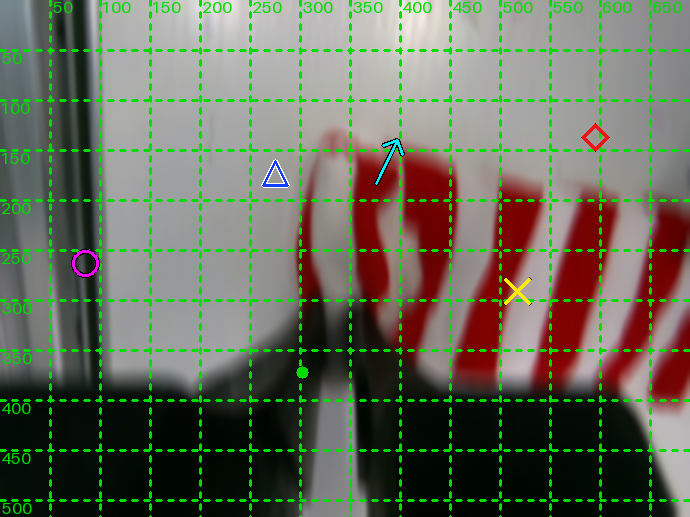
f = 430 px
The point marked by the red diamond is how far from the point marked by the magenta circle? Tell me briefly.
Just about 18.5cm.

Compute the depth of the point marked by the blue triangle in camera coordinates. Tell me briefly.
Close to 14.2cm.

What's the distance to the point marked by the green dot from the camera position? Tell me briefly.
The camera is 9.3cm from the point marked by the green dot.

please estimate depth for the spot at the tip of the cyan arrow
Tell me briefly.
The depth is 14.2cm.

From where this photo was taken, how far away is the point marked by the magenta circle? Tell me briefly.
14.8cm or so.

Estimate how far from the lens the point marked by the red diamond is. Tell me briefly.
About 14.8cm.

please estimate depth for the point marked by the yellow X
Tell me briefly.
The depth is 16.3cm.

